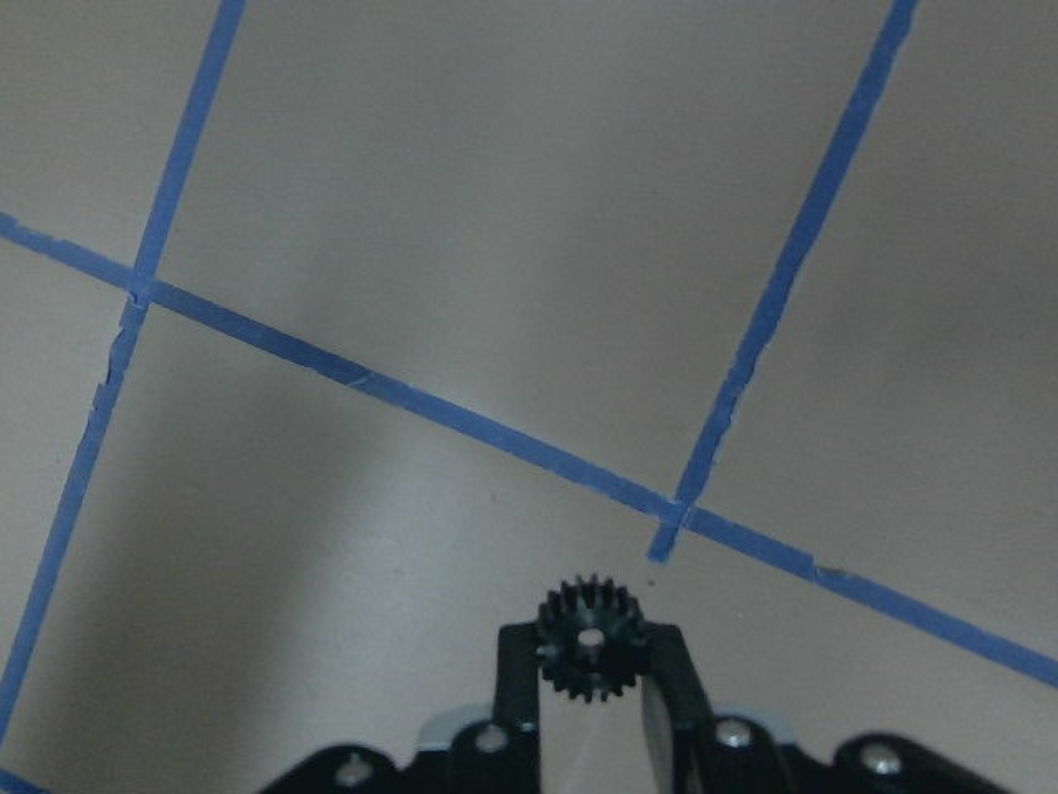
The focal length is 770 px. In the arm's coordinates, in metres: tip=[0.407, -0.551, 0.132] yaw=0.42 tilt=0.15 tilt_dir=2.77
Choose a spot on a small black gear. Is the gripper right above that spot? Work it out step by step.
Small black gear: at (592, 644)
Where the gripper would land: (588, 674)
Error right in the picture ≈ 0.002 m
Error up in the picture ≈ 0.010 m
Picture right, in the arm's axes = (cos(yaw), sin(yaw)) = (cos(0.42), sin(0.42)) = (0.913, 0.408)
Picture up, in the arm's axes = (-sin(yaw), cos(yaw)) = (-0.408, 0.913)
Move = error right · picture right + error up · picture up = 0.002 · (0.913, 0.408) + 0.010 · (-0.408, 0.913) = (-0.002, 0.010) m
Goal = tip + move = (0.407, -0.551) + (-0.002, 0.010) = (0.405, -0.541) m
Distance to move = √((-0.002)² + 0.010²) = 0.010 m
Lined up (within 0.02 m)? 0.010 < 0.02, so yes
